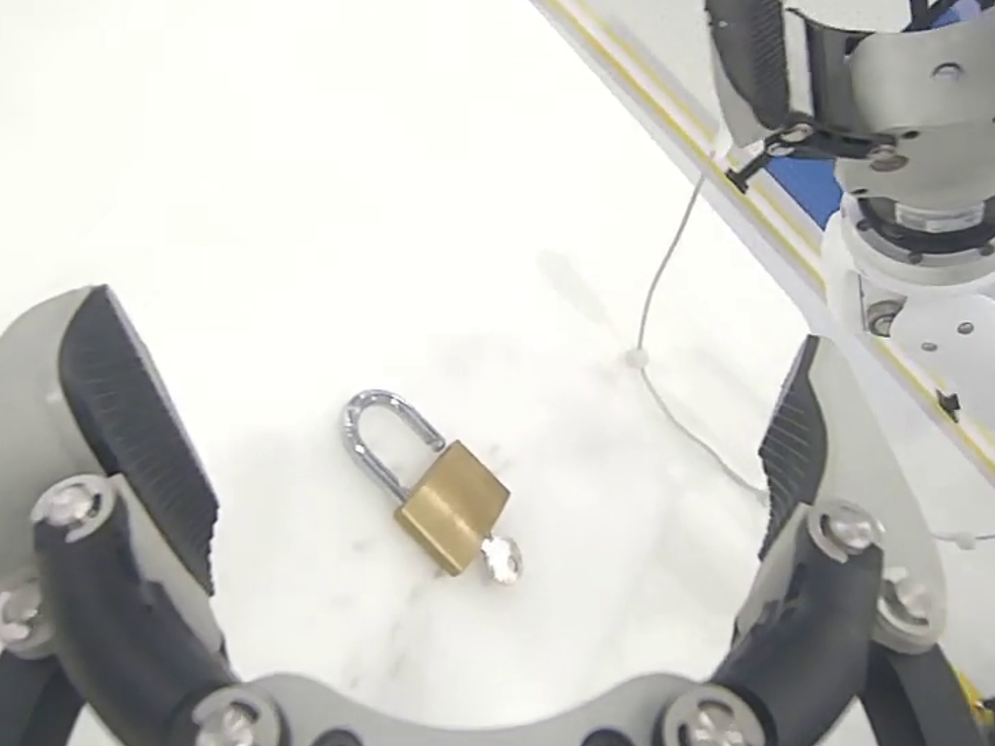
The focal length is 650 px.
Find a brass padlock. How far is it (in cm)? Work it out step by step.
Position in the image: (449, 513)
Endpoints: (347, 403), (521, 572)
Apparent size = sqrt((521 - 347)^2 + (572 - 403)^2) = 243 px
Real size: about 10.1 cm
Depth = focal length * real size / apparent size = 650 * 10.1 / 243 = 27.0 cm
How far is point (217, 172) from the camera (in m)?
0.288
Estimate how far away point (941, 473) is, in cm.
269.4
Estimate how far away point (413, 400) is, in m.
0.289
